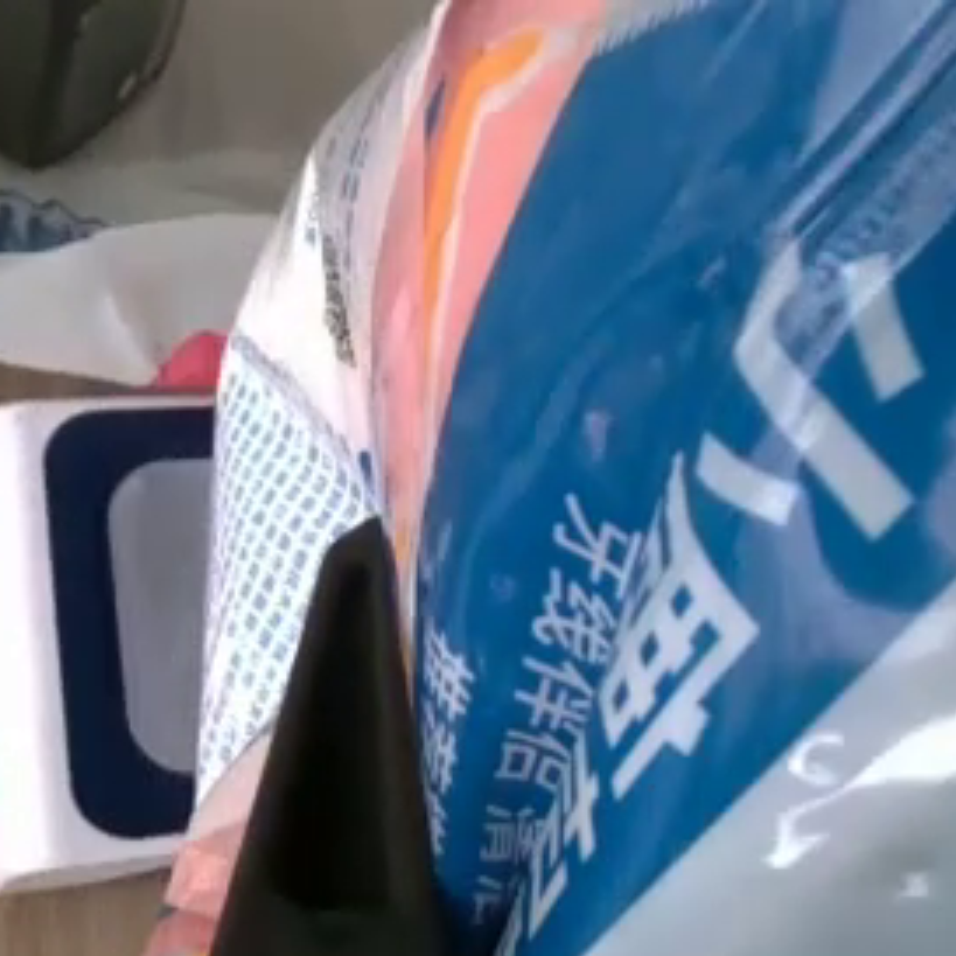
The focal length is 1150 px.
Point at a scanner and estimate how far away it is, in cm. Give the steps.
Position in the image: (78, 632)
Endpoints: (80, 400), (80, 884)
Span in the image = 884 - 400 = 484 px
Real span ≈ 9.2 cm
Depth = focal length * real span / span in the image = 1150 * 9.2 / 484 = 21.9 cm
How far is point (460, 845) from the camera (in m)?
0.075
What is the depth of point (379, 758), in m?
0.083
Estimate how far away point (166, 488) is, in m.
0.225
